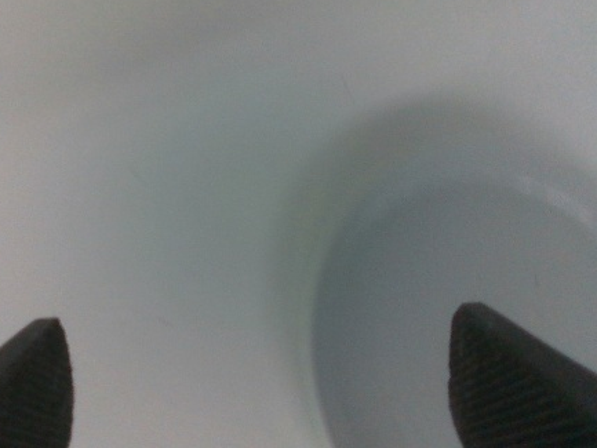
range to the bowl @ (480, 269) from gripper tips: 22 cm
